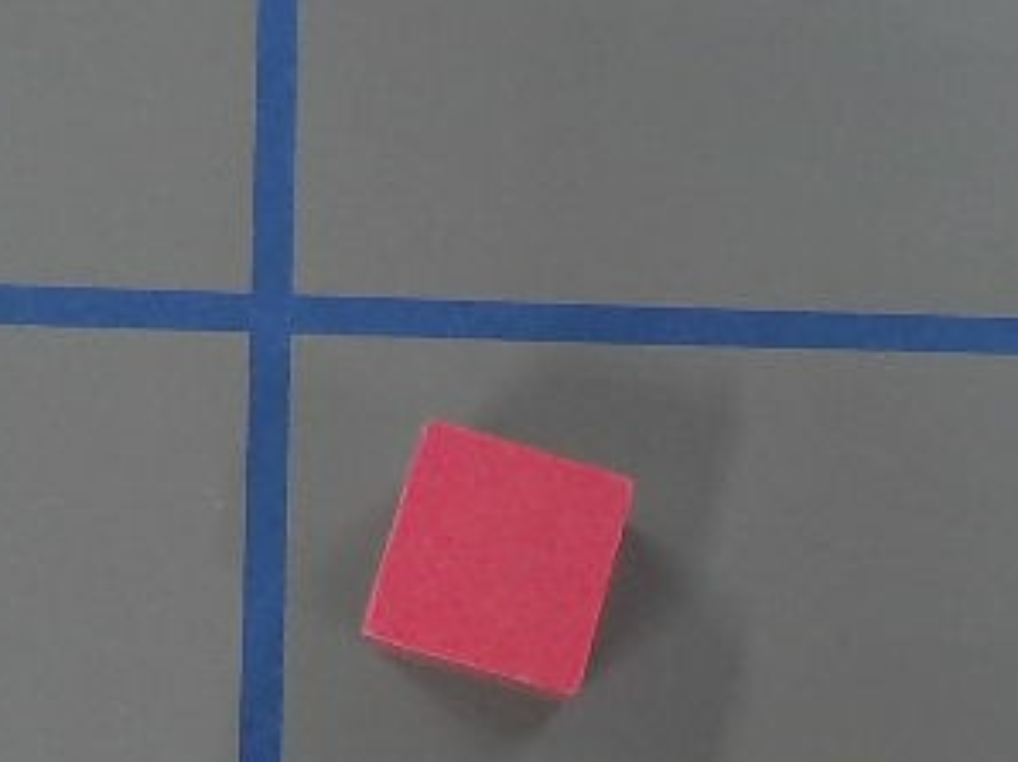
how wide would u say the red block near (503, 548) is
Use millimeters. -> Looks like 49 millimeters.
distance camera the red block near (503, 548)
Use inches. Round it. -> The camera is 14 inches from the red block near (503, 548).
